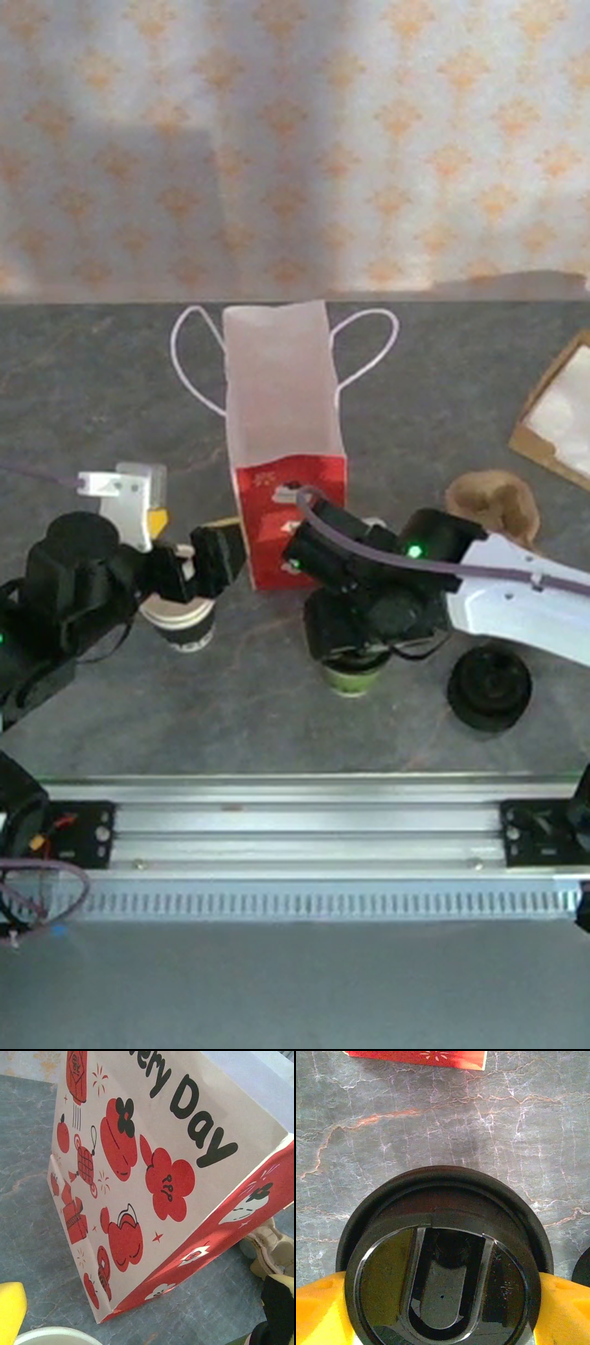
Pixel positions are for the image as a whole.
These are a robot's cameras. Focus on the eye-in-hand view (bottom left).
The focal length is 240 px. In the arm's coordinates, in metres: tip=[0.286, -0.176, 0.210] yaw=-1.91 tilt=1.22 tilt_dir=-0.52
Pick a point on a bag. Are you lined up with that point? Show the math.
Bag: pixel (149, 1173)
Where the gripper would land if it went straight down: (92, 1331)
Gap right in the image ≈ 0.004 m
Gap up in the image ≈ 0.068 m
Image right, in the arm's axes = (cos(yaw), sin(yaw)) = (cos(-1.91), sin(-1.91)) = (-0.333, -0.943)
Image up, in the arm's axes = (-sin(yaw), cos(yaw)) = (0.943, -0.333)
Move = gap right × image right + gap up × image up = 0.004 × (-0.333, -0.943) + 0.068 × (0.943, -0.333) = (0.063, -0.026) m
Target = tip + move = (0.286, -0.176) + (0.063, -0.026) = (0.349, -0.202) m
Length of the move = √(0.063² + (-0.026)²) = 0.068 m
Lined up (within 0.02 m)? 0.068 ≥ 0.02, so no
